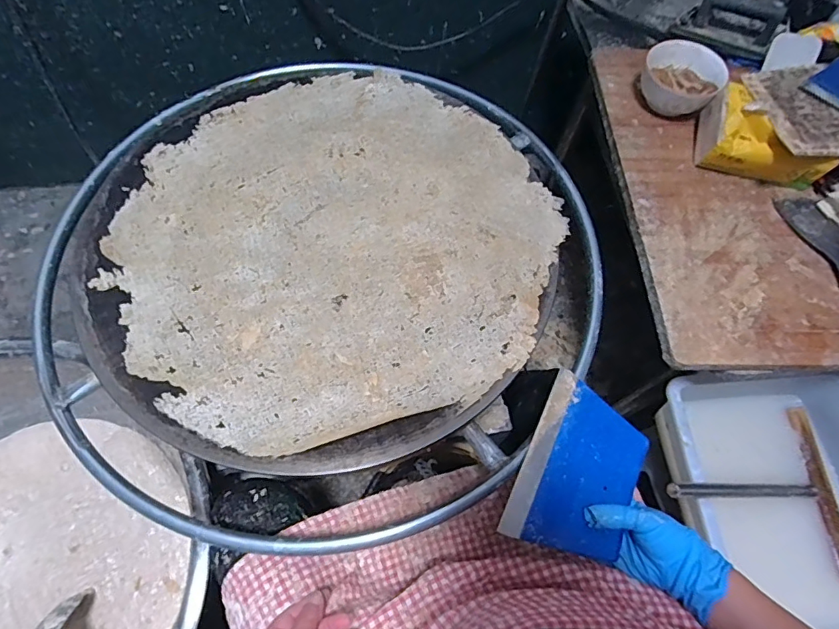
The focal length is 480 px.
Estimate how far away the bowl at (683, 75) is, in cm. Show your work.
Edge pixels: (639, 78), (729, 78)
Real span ≈ 13.8 cm
Apparent span = 729 - 639 = 90 px
Distance = focal length × real span / apparent span = 480 × 13.8 / 90 = 73.6 cm
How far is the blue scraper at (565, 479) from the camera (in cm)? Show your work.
Edge pixels: (569, 370), (521, 540)
Real span ≈ 19.0 cm
Apparent span = √((569 - 521)² + (540 - 370)²) = 177 px
Distance = focal length × real span / apparent span = 480 × 19.0 / 177 = 51.5 cm
